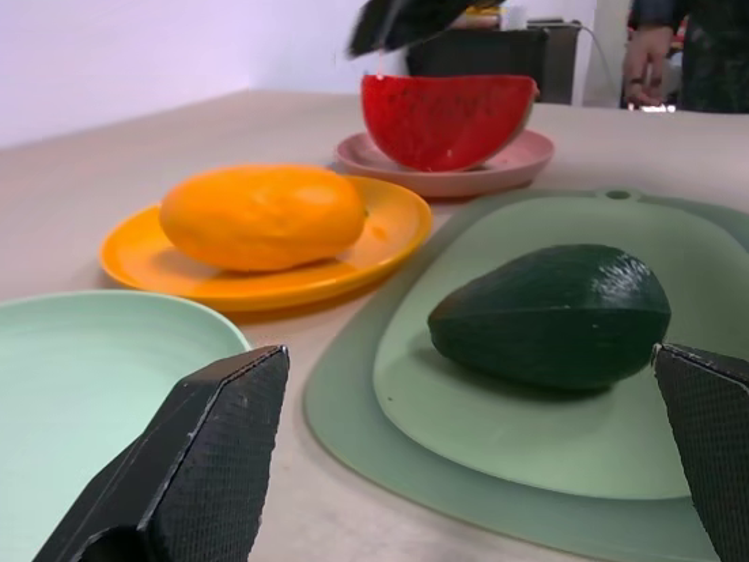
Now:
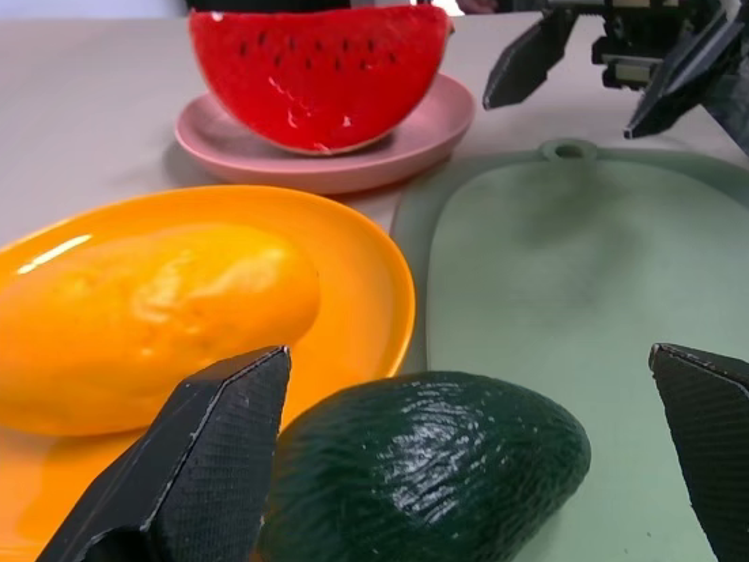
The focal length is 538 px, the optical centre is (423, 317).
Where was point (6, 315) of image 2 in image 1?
[191, 185]
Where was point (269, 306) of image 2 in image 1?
[324, 214]
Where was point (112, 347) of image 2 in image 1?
[231, 209]
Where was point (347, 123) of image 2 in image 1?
[449, 154]
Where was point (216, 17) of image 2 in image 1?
[379, 77]
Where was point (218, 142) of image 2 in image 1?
[362, 160]
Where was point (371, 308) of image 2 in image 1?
[396, 243]
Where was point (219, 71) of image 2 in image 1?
[372, 111]
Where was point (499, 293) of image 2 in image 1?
[490, 254]
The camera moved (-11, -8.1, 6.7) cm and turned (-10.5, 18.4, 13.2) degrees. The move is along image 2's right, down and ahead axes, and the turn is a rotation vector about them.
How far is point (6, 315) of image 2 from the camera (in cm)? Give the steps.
In image 1: (191, 185)
Lens distortion: too large to triangulate
Estimated depth ≈ 16.2 cm
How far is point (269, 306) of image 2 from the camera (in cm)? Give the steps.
In image 1: (324, 214)
Lens distortion: small
With the camera's turn undone = (324, 214) rotated by (10.5, -18.4, -13.2) degrees = (77, 139)
Shift in x = 77 − 269 = -192 px
Pixels from centre = 77 − 423 = -346 px
Depth = (focal length × move right − pixels from centre × move ahead) ÷ shift = (538 × (-11) − (-346) × 6.7) ÷ (-192) = (-5918 − (-2318.2)) ÷ (-192) = -3599.8 ÷ (-192) = 18.7 cm
